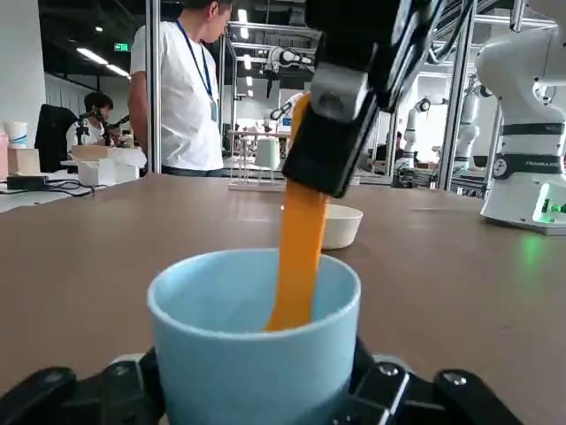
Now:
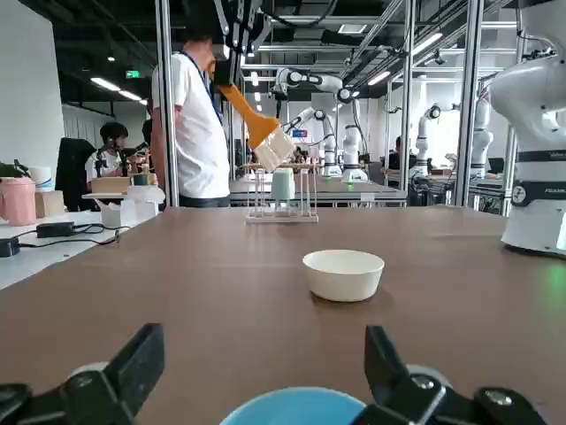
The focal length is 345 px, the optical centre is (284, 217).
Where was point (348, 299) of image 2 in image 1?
[326, 246]
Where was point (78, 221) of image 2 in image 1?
[52, 177]
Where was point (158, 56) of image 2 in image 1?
[147, 15]
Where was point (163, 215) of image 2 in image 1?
[143, 179]
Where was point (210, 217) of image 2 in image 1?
[192, 183]
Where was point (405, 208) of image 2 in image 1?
[389, 188]
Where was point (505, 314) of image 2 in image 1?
[478, 266]
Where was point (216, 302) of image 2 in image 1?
[190, 242]
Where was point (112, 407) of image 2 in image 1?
on the gripper
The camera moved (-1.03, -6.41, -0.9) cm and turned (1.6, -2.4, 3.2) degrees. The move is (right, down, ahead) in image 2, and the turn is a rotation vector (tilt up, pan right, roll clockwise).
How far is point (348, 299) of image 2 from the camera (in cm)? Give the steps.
Match in image 1: (326, 246)
Lens distortion: small
Without the rotation = (326, 246) rotated by (-1.6, 2.4, -3.2) degrees = (343, 253)
Shift in y = 253 - 299 = -46 px
Pixels from centre = 253 - 217 = 36 px
Depth = (focal length × move down - pixels from centre × move ahead) / shift = (345 × (-6.41) - 36 × (-0.9)) / (-46) = (-2211.45 - (-32.4)) / (-46) = -2179.05 / (-46) = 47.4 cm
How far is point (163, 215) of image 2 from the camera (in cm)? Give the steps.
Match in image 1: (143, 179)
Lens distortion: small
Without the rotation = (143, 179) rotated by (-1.6, 2.4, -3.2) degrees = (158, 197)
Shift in y = 197 - 215 = -18 px
Pixels from centre = 197 - 217 = -20 px
Depth = (focal length × move down - pixels from centre × move ahead) / shift = (345 × (-6.41) - (-20) × (-0.9)) / (-18) = (-2211.45 - 18) / (-18) = -2229.45 / (-18) = 123.9 cm
